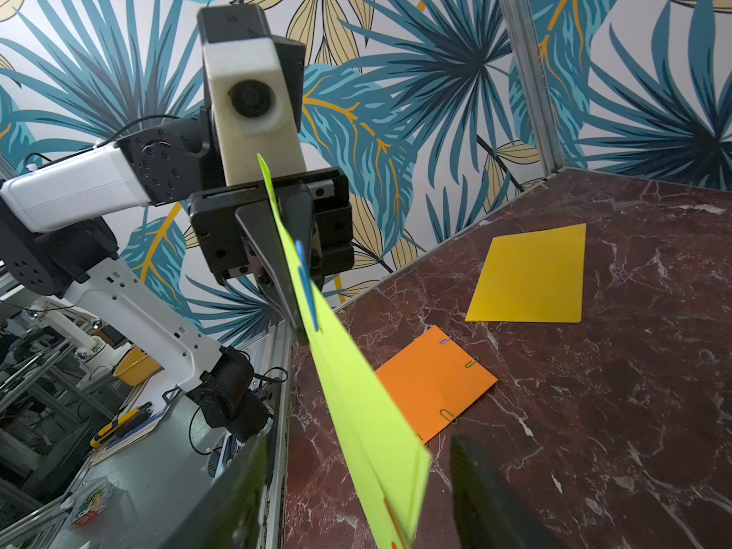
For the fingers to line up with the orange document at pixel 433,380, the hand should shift 10.4 cm right.
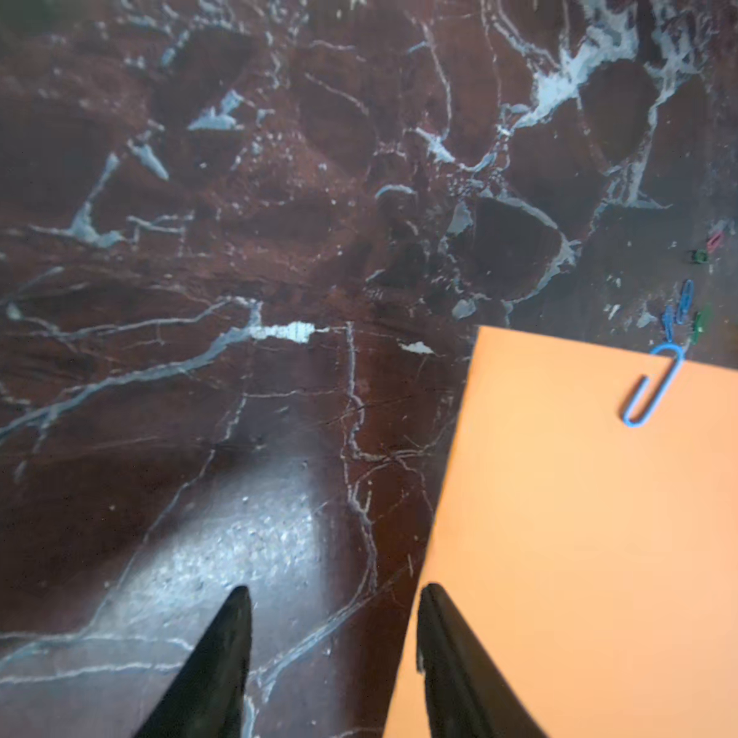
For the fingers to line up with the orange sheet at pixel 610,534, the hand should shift 7.9 cm right.
